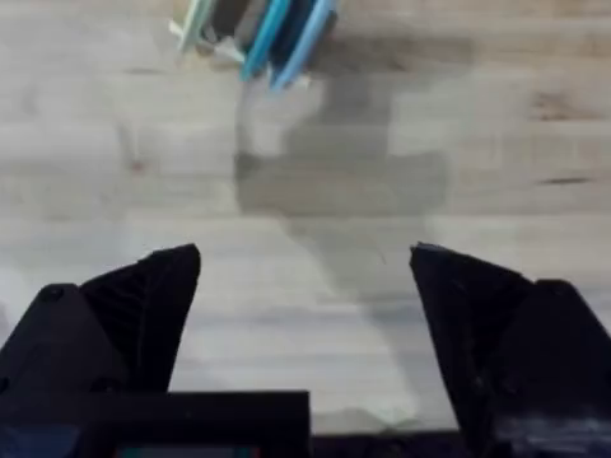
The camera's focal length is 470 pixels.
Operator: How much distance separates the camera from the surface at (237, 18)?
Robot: 15.6 inches.
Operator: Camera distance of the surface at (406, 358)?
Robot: 19.3 inches.
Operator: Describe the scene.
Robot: A camera looks down at a pale surface with wood grain, with a dark shadow cast across it. Black gripper fingers reach in from the lower left and lower right. Part of a blurry group of objects with blue and pale green edges shows at the top.
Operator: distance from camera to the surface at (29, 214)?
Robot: 17.0 inches.
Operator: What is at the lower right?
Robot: It is a black gripper finger.
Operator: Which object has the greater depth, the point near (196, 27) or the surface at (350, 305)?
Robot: The surface at (350, 305).
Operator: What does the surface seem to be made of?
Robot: It looks like light-coloured wood.
